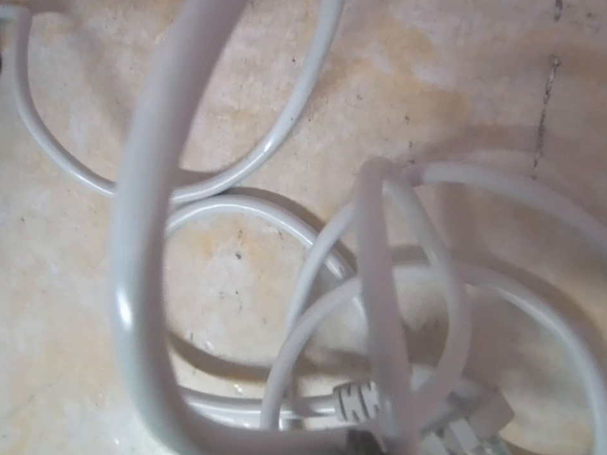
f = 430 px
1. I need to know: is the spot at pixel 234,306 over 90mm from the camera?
Yes.
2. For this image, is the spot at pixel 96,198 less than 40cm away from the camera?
Yes.
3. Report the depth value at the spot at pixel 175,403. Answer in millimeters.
55mm or so.
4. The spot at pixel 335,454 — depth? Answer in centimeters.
Estimated at 9.1cm.
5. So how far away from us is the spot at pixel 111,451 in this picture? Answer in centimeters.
21.4cm or so.
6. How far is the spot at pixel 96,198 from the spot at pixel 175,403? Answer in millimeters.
Just about 190mm.
